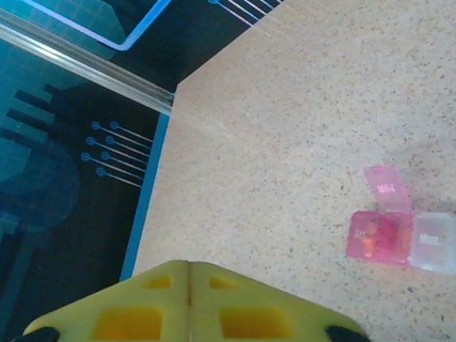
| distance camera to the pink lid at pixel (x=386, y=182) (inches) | 12.6 |
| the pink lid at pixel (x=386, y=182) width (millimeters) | 25 |
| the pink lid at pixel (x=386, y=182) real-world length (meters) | 0.038 |
